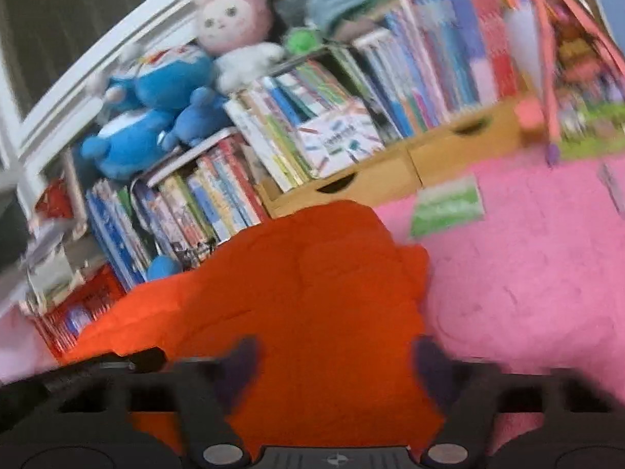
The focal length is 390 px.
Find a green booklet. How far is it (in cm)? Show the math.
Location: (447, 208)
Endpoints: (410, 218), (480, 195)
Apparent span = √((480 - 410)² + (218 - 195)²) = 74 px
True span ≈ 9.4 cm
Distance = focal length · true span / apparent span = 390 · 9.4 / 74 = 49.5 cm
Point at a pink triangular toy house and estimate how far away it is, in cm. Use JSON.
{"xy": [590, 103], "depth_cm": 36.2}
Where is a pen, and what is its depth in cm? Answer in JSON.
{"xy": [612, 187], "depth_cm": 30.2}
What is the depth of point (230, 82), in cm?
64.1
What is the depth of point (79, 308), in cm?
71.7
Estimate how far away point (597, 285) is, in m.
0.211
